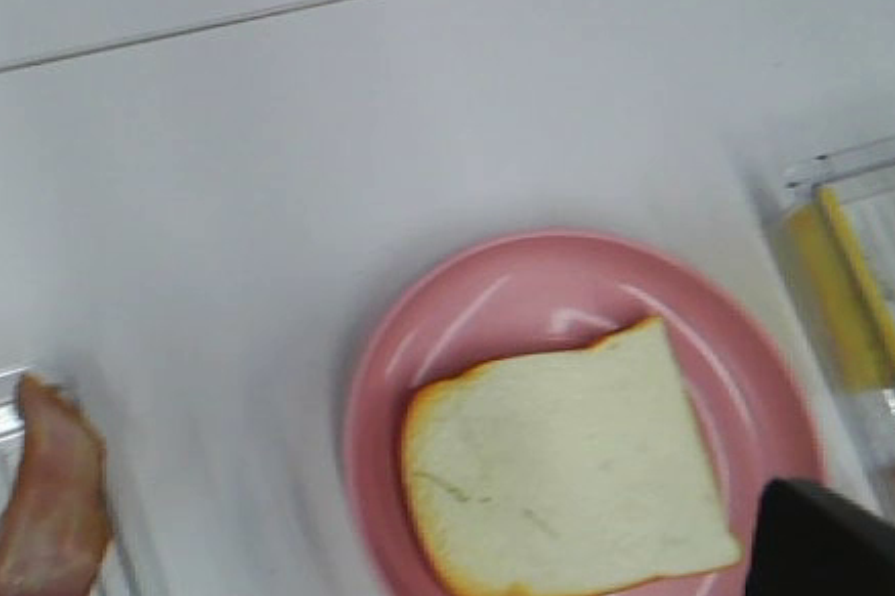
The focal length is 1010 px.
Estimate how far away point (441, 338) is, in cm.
44.6
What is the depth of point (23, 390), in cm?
36.0
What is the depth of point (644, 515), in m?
0.423
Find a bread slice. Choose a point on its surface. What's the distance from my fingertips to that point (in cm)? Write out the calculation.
Where the fingertips would meet: at (347, 556), depth ≈ 12.1 cm
Bread slice: at (560, 480), depth ≈ 42.0 cm
Forward = object depth - fingertip depth = 42.0 - 12.1 = 29.9 cm
Right of the fingertips ≈ 8.8 cm
Down from the fingertips ≈ 4.7 cm
Straight-line distance = √(forward² + right² + down²) = √(29.9² + 8.8² + 4.7²) = 31.5 cm
